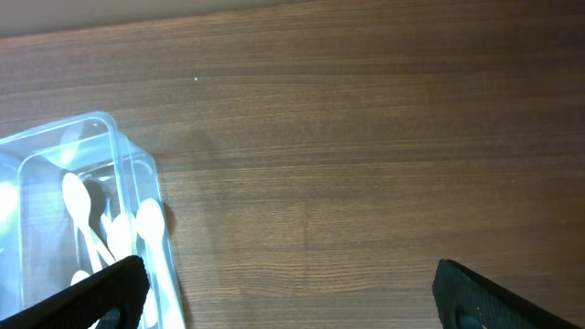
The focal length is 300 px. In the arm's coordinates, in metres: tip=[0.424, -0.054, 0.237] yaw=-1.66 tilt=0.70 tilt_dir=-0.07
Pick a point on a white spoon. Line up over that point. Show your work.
White spoon: at (149, 216)
Spot straight below the gripper: (294, 254)
Offset right in the image ~ -0.168 m
Offset up in the image ~ 0.041 m
Image right, in the arm's axes = (cos(yaw), sin(yaw)) = (cos(-1.66), sin(-1.66)) = (-0.089, -0.996)
Image up, in the arm's axes = (-sin(yaw), cos(yaw)) = (0.996, -0.089)
Move = offset right * image right + offset up * image up = -0.168 * (-0.089, -0.996) + 0.041 * (0.996, -0.089) = (0.056, 0.164) m
New position = tip + move = (0.424, -0.054) + (0.056, 0.164) = (0.480, 0.110) m
Length of the move = sqrt(0.056**2 + 0.164**2) = 0.173 m
Lined up before the move (within 0.02 m)? 0.173 >= 0.02, so no
